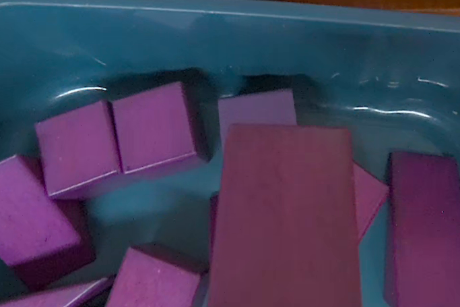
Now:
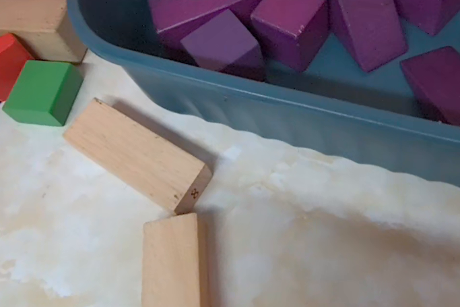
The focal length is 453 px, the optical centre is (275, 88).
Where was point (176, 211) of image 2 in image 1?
out of view
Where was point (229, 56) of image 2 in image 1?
out of view
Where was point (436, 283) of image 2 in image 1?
out of view
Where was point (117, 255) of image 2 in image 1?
out of view
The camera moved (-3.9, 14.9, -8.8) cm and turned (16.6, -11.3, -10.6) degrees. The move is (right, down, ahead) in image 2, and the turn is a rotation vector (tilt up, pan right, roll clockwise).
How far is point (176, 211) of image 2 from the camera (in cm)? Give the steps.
In image 1: out of view, so can't triangulate
Estimated depth ≈ 20.4 cm
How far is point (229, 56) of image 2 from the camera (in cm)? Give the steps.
In image 1: out of view, so can't triangulate
Estimated depth ≈ 22.0 cm
